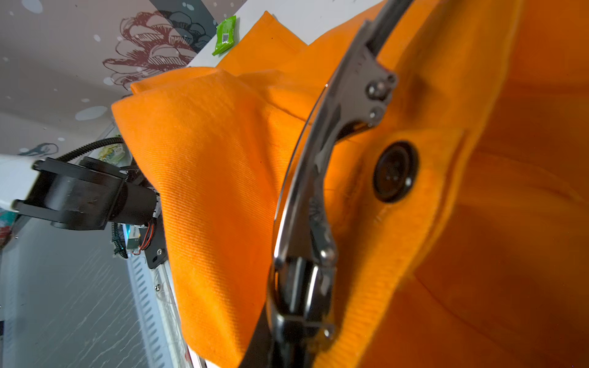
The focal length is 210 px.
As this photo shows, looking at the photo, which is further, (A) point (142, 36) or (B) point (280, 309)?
(A) point (142, 36)

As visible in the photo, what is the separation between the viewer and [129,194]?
329 mm

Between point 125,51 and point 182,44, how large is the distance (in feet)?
0.41

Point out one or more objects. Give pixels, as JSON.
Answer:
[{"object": "buckle", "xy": [321, 179]}]

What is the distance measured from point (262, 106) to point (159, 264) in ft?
1.06

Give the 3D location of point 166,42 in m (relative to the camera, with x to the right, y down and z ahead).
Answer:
(-0.305, -0.312, 0.497)

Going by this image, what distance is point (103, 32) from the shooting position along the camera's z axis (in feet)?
1.41

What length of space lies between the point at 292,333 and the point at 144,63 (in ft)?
2.12

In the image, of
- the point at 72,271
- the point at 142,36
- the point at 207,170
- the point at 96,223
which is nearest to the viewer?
the point at 207,170

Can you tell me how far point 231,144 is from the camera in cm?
14.2

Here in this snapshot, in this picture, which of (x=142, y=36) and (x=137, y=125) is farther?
(x=142, y=36)

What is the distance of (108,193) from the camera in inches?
11.33

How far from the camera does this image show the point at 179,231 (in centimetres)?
11.3

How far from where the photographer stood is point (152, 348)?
0.31 m

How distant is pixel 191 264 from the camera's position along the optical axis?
11.0 cm

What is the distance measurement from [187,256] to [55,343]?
530mm

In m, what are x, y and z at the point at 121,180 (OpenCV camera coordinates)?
(-0.256, -0.002, 0.308)

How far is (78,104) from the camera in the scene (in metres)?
0.48
